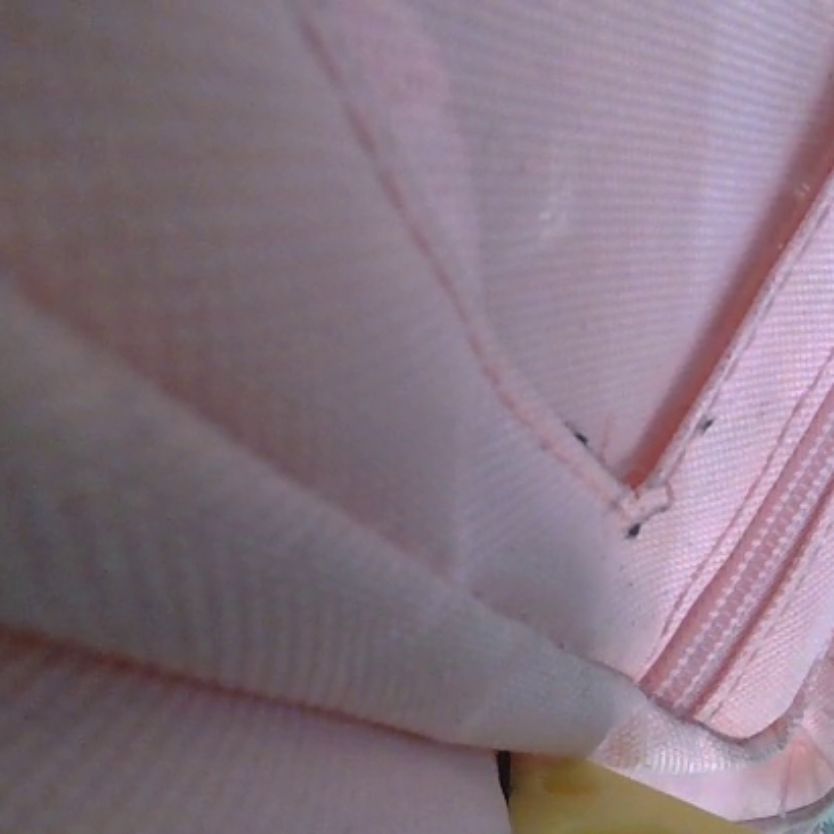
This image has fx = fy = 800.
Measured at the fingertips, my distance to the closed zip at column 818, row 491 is 60 mm.
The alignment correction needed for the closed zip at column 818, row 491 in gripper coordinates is 47 mm right and 25 mm up.
